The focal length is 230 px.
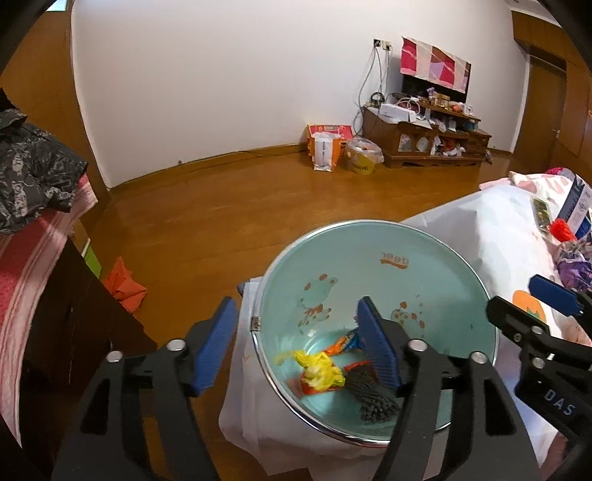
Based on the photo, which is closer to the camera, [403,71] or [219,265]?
[219,265]

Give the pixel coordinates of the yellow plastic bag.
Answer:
[319, 372]

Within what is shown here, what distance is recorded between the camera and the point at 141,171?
159.2 cm

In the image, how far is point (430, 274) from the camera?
0.238m

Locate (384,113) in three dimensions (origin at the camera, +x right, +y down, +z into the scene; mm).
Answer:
(675, -993, 1442)

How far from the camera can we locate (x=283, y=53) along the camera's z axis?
126.0cm

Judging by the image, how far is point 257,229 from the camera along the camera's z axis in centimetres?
117.6

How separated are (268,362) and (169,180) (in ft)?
6.263

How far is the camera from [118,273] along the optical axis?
0.840 metres

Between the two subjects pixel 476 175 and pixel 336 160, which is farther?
pixel 476 175

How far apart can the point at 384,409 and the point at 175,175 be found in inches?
78.46

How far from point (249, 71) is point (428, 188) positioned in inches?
62.77

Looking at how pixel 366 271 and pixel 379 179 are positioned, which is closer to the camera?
pixel 366 271

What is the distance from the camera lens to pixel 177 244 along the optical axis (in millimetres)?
1108

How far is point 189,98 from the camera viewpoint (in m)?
1.337

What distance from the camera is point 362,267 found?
0.924 feet

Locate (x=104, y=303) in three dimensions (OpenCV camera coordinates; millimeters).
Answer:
(-495, 154, 418)

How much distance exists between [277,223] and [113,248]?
1051 mm

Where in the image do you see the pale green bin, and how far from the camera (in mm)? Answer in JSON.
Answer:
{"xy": [437, 259], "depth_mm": 222}
